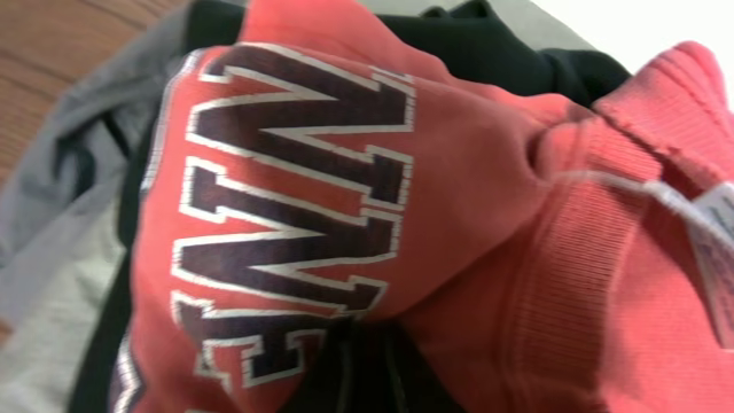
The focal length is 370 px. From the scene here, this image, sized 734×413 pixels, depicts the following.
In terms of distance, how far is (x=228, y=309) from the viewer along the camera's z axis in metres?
0.078

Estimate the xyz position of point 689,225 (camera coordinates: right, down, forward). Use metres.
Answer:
(0.088, 0.005, 0.101)

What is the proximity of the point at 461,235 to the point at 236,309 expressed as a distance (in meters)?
0.054

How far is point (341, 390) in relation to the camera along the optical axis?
0.206ft

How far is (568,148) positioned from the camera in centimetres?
10.2

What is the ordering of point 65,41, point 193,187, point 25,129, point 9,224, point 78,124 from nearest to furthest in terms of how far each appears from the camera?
1. point 193,187
2. point 9,224
3. point 78,124
4. point 25,129
5. point 65,41

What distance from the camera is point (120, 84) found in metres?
0.210

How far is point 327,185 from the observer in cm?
8.0

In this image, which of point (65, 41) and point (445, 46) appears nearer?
point (445, 46)

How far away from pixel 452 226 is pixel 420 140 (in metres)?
0.022

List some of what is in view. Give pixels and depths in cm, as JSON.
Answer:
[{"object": "white tag", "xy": [700, 218], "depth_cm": 10.0}]

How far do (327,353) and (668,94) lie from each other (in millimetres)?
117

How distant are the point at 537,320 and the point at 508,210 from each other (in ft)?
0.094

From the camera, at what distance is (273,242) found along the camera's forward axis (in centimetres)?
7.8

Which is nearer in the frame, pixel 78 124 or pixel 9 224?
pixel 9 224

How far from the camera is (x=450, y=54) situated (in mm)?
137

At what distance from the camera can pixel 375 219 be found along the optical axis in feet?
0.276

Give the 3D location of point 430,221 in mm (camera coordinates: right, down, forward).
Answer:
(14, 4, 89)
